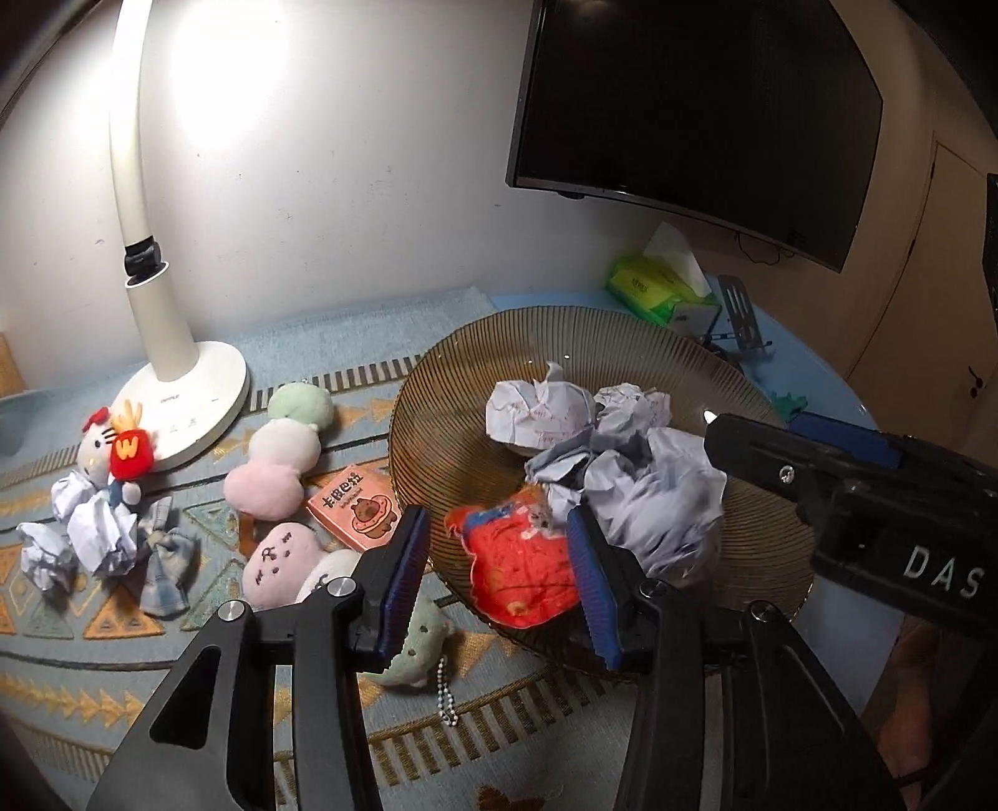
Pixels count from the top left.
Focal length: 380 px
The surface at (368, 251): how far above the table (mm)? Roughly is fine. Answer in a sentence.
Measured up from the table, the surface at (368, 251) is at 67 mm.
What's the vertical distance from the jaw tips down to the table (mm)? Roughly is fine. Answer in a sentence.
To bring its tips level with the table, the hand must descend 88 mm.
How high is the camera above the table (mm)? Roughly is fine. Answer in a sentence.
The lens's height over the table is 203 mm.
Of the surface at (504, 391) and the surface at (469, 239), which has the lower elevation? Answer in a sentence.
The one that's lower is the surface at (504, 391).
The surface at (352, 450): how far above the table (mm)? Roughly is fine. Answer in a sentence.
The surface at (352, 450) is 0 mm above the table.
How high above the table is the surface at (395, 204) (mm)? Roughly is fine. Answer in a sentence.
The surface at (395, 204) is 113 mm above the table.
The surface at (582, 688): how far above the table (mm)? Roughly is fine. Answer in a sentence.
Measured up from the table, the surface at (582, 688) is at 0 mm.
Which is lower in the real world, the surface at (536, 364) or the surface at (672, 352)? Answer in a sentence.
The one that's lower is the surface at (536, 364).
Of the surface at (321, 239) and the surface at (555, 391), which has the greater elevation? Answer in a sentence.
Of the surface at (321, 239) and the surface at (555, 391), the surface at (321, 239) is higher.
